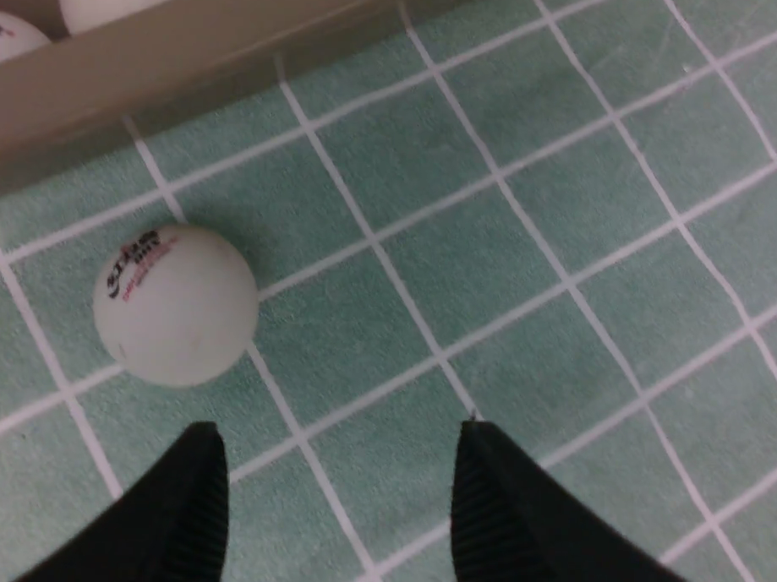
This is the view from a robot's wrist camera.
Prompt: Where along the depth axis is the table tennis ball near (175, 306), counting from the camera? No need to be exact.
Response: about 7 inches

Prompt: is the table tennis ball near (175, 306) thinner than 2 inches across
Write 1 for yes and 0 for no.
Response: 1

